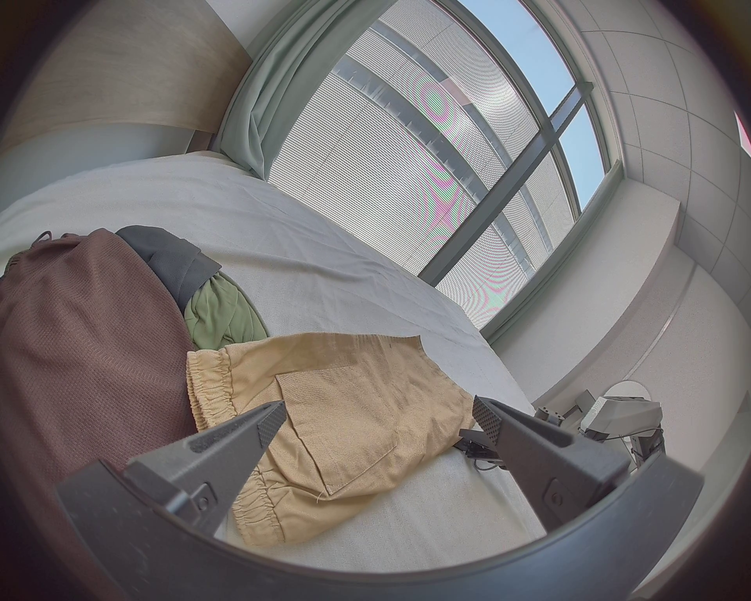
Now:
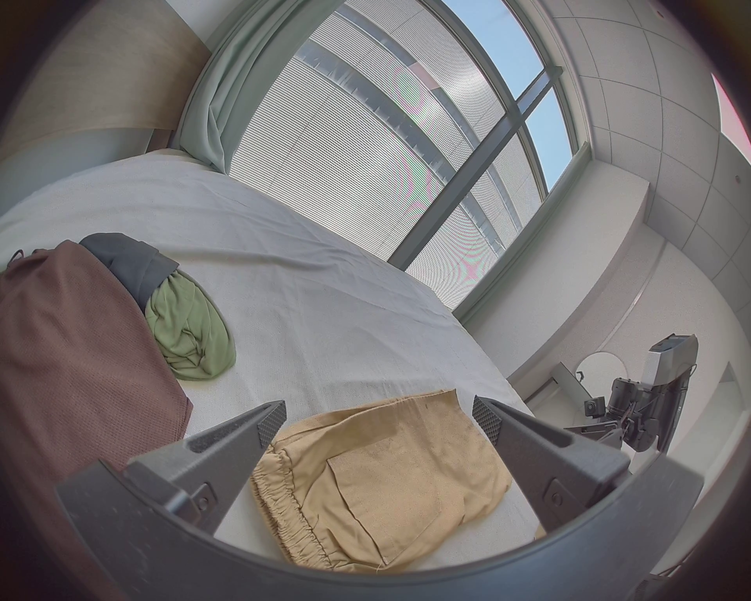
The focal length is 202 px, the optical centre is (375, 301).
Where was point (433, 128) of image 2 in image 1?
[464, 144]
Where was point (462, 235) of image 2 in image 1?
[492, 254]
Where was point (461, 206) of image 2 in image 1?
[493, 224]
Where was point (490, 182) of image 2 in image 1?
[521, 201]
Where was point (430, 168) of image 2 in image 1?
[461, 185]
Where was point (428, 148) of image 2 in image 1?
[459, 163]
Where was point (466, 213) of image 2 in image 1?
[497, 232]
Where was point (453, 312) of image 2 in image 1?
[480, 332]
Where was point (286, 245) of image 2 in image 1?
[323, 255]
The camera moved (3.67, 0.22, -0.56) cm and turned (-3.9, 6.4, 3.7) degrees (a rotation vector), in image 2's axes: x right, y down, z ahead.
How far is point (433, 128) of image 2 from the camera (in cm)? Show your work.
In image 1: (464, 144)
Lens distortion: too large to triangulate
Depth by eye ≈ 103.8 cm
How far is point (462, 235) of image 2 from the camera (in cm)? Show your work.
In image 1: (492, 254)
Lens distortion: too large to triangulate
Depth by eye ≈ 156.6 cm
